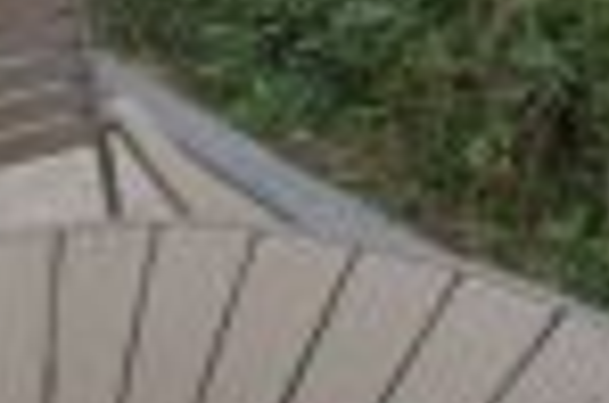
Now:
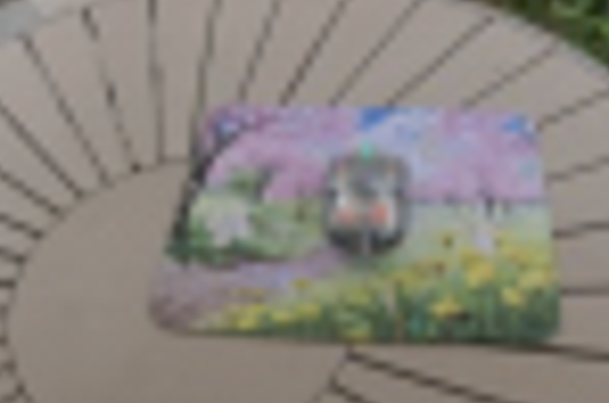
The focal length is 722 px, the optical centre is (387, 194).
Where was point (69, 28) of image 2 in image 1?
out of view
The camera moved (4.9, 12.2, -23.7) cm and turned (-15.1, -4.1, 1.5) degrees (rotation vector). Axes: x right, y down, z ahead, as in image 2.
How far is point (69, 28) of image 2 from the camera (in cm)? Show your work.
Same point in image 1: out of view, so can't triangulate
Depth ≈ 69.6 cm
